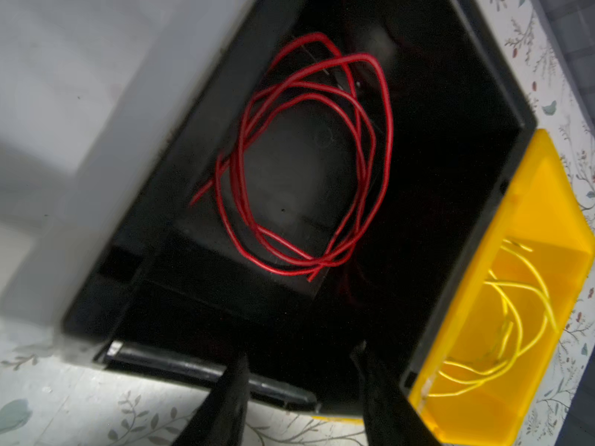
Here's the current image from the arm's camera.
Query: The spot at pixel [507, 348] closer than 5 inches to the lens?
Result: nope
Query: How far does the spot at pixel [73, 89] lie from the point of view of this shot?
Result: Looks like 4.2 inches.
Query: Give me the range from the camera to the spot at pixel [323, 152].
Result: It's about 6.1 inches away.
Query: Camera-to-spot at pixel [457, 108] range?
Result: I'd say 4.7 inches.
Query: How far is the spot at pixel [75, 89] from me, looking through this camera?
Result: The camera is 4.2 inches from the spot at pixel [75, 89].
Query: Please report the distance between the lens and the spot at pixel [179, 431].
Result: 5.9 inches.
